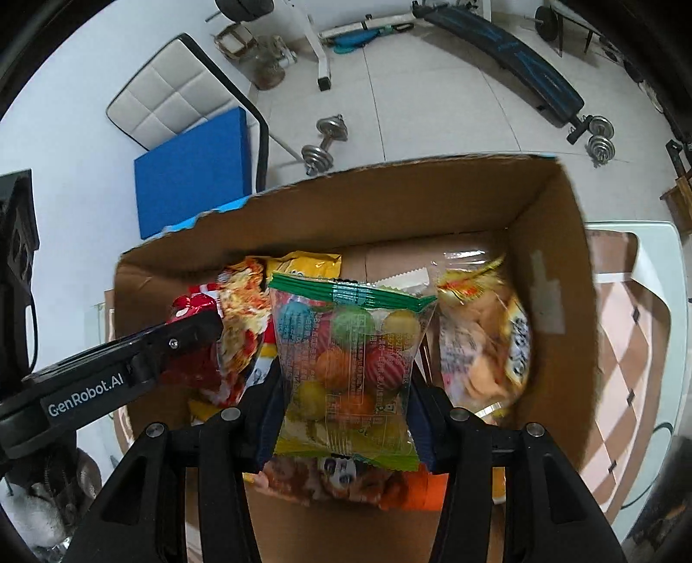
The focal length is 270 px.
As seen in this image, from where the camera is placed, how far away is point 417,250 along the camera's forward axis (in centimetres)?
20.6

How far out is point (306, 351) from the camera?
0.345 feet

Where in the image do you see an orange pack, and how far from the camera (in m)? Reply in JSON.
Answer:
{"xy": [346, 481], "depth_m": 0.162}

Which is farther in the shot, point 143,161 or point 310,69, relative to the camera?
point 310,69

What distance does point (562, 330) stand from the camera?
0.107 m

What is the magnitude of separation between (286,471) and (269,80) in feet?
5.965

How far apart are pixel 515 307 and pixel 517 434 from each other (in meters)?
0.087

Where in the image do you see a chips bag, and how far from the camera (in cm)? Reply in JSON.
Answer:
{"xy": [488, 333], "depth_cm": 13.8}

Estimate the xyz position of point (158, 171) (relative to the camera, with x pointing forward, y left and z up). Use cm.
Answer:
(58.4, 55.8, 37.2)

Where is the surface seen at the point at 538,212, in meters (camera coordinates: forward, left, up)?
(0.120, -0.112, 0.049)

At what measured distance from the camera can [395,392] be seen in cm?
10.2

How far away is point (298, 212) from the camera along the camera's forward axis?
0.146 metres

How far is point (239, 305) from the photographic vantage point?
0.211 meters

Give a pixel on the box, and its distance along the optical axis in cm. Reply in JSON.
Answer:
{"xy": [549, 269], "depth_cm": 11.8}

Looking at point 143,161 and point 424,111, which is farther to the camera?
point 424,111

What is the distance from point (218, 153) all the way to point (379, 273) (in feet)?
1.876

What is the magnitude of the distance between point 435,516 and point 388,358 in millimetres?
186

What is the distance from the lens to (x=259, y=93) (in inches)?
48.09

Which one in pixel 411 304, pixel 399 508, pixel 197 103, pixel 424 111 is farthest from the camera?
pixel 424 111

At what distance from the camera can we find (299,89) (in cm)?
112.4
